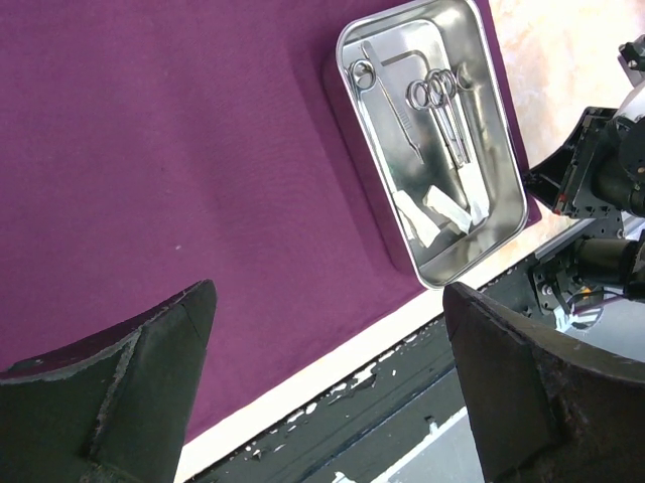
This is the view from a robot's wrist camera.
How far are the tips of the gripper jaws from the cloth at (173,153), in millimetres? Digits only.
201

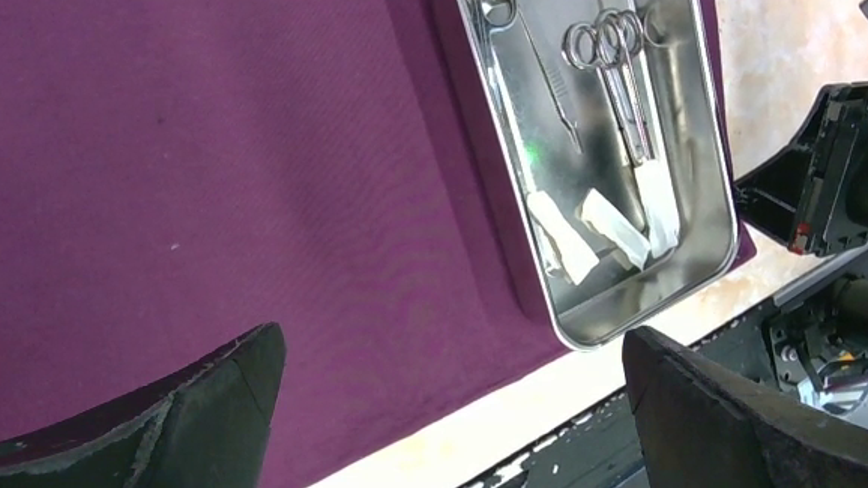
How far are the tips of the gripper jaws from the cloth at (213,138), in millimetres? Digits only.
193

